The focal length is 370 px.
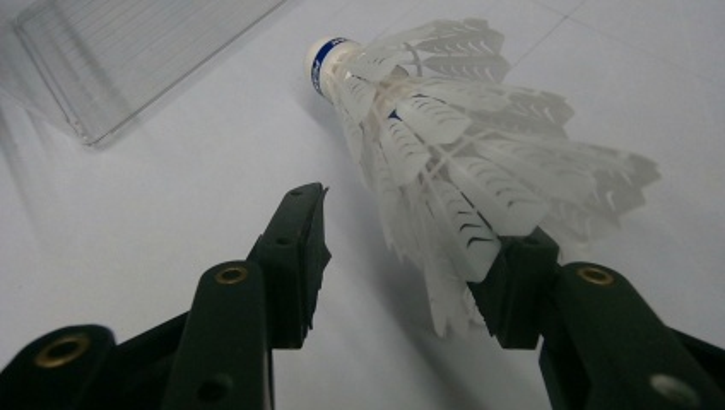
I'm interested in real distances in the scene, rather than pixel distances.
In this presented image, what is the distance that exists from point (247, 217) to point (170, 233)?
35 mm

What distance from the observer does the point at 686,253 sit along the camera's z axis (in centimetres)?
11.6

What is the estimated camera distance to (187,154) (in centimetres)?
17.2

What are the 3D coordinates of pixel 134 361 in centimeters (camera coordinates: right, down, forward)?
(-3.8, 2.6, 6.1)

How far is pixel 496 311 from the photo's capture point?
7.6 cm

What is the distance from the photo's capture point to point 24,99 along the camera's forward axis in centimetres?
21.2

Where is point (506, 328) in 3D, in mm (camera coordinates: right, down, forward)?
(29, 25, 74)

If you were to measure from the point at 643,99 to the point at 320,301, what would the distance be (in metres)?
0.14

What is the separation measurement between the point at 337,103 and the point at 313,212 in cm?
6.1

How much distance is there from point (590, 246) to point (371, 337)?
73 mm

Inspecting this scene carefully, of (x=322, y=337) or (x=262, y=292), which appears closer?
(x=262, y=292)

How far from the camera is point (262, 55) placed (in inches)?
7.45

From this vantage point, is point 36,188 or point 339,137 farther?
point 36,188

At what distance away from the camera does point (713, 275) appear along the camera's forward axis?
0.369 ft

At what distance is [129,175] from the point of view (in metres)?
0.17

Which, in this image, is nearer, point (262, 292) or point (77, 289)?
point (262, 292)

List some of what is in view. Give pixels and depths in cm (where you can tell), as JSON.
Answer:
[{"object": "bin", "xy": [129, 52], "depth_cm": 21.0}, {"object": "shuttlecock", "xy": [445, 128]}]

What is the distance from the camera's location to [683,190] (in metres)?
0.12
